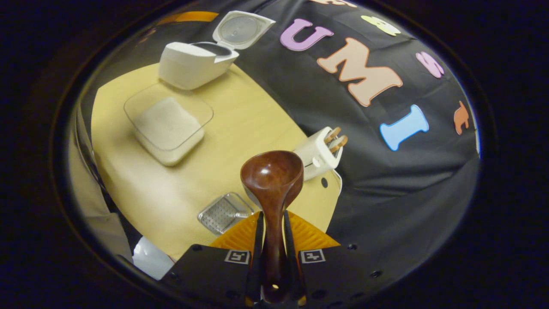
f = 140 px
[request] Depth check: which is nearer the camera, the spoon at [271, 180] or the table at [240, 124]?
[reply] spoon
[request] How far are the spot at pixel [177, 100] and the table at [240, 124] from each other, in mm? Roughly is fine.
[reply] 253
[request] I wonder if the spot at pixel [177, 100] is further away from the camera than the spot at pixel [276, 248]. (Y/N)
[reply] Y
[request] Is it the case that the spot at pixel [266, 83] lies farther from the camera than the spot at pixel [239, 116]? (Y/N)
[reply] Y
